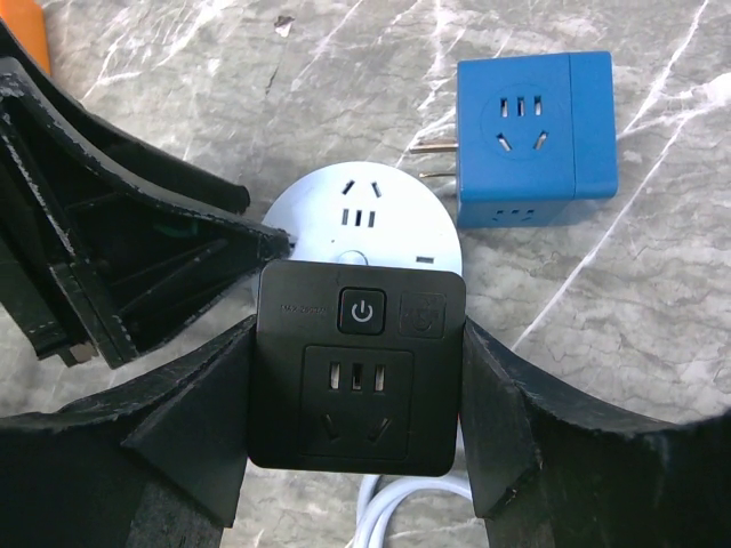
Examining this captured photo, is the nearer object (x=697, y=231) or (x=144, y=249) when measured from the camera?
(x=144, y=249)

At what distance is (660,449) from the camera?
4.3 centimetres

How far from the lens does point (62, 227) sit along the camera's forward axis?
5.22 inches

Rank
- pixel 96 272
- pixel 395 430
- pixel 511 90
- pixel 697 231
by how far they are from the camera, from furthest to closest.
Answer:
pixel 697 231, pixel 511 90, pixel 96 272, pixel 395 430

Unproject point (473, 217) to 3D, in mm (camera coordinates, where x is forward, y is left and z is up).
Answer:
(201, -45, 24)

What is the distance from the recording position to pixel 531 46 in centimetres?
23.6

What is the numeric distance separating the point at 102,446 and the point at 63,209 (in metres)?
0.101

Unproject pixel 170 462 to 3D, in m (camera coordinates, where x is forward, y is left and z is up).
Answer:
(0.083, 0.038, -0.036)

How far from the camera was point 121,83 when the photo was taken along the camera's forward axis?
273 millimetres

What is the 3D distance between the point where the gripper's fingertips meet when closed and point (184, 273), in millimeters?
76

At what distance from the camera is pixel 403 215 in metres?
0.207

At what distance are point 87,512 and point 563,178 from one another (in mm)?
168

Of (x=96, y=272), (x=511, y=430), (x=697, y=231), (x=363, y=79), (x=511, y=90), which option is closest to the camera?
(x=511, y=430)

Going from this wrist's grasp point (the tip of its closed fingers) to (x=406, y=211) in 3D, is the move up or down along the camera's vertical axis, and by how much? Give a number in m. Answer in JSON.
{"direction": "up", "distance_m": 0.046}

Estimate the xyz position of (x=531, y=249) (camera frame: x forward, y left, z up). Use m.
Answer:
(0.224, -0.079, 0.011)

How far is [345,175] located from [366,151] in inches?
1.45

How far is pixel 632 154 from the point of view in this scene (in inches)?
8.73

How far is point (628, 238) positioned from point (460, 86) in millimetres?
114

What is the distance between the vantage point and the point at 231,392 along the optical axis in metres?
0.115

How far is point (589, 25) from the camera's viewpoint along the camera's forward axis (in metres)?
0.232

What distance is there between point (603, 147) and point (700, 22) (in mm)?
125

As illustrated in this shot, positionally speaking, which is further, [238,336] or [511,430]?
[238,336]

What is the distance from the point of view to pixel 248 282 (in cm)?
24.7

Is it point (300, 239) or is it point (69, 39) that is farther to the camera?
point (69, 39)

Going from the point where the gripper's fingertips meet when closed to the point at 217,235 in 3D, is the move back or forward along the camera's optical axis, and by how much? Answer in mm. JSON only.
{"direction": "forward", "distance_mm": 30}

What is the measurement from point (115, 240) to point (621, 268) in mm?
219

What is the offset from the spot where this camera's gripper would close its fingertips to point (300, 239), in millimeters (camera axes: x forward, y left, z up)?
(64, 29, 34)
